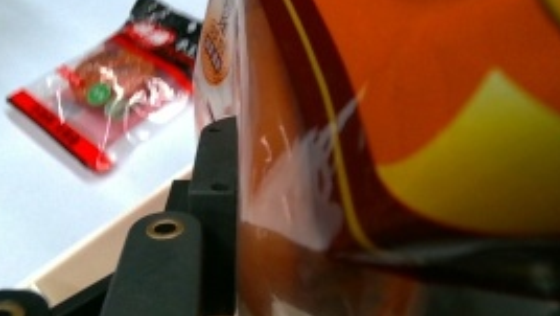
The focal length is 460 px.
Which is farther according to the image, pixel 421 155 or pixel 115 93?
pixel 115 93

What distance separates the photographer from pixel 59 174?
0.934 feet

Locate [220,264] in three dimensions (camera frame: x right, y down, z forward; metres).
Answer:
(-0.011, 0.020, 0.086)

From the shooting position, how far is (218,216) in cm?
8.7

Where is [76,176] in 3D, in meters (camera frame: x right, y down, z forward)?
(-0.130, 0.012, 0.284)

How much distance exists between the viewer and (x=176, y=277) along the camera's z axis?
67 mm

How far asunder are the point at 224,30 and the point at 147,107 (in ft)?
0.681

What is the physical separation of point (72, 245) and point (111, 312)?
215 millimetres

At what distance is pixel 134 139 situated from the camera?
30.1 cm

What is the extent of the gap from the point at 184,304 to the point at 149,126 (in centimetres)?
26.1

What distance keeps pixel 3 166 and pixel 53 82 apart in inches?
2.77

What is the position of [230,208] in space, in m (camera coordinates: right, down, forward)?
(-0.009, 0.009, 0.087)

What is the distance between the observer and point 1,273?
24.0 centimetres

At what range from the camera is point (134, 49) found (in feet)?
1.124

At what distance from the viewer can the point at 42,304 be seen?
0.062 meters

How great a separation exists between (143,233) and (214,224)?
1.5cm

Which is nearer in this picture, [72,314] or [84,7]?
[72,314]

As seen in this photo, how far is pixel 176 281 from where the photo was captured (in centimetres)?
6.6

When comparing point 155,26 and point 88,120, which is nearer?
point 88,120

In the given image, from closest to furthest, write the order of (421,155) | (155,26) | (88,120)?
(421,155)
(88,120)
(155,26)

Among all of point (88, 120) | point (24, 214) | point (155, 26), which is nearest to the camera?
point (24, 214)

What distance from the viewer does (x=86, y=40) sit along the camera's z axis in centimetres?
38.2

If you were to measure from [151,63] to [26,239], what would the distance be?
150 millimetres
